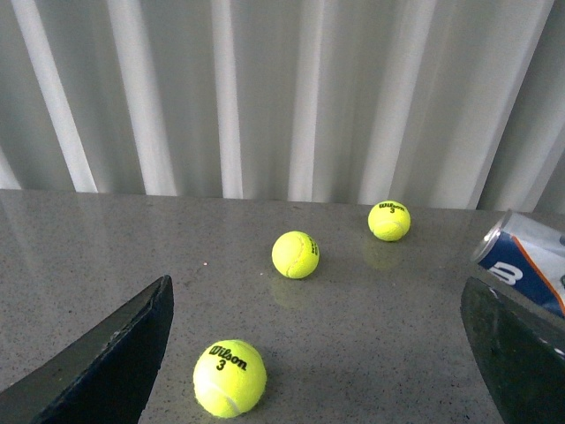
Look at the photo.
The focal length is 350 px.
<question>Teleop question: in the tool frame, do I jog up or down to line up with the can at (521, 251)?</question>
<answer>Move down.</answer>
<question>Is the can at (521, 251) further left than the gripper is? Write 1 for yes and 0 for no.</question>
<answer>0</answer>
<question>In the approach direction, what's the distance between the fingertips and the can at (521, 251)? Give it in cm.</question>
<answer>18.4 centimetres along the approach axis.</answer>
